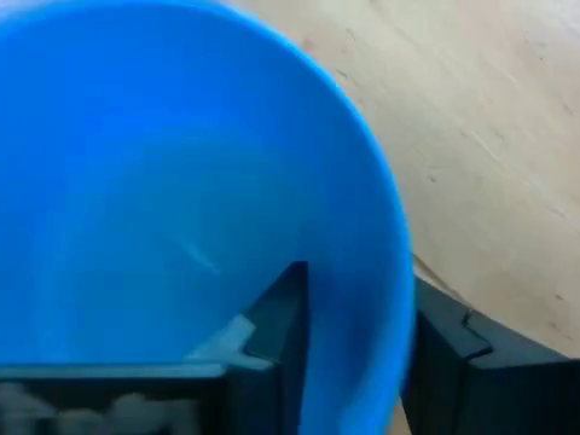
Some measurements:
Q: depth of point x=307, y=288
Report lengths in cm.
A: The depth is 8.9 cm.
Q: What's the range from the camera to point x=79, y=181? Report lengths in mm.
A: 126 mm from the camera.
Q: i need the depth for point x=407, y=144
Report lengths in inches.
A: 4.6 in, roughly.
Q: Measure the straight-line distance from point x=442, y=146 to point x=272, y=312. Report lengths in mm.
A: approx 75 mm
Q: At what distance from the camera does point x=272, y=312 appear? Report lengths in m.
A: 0.075 m.
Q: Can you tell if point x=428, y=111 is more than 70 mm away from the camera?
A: Yes.
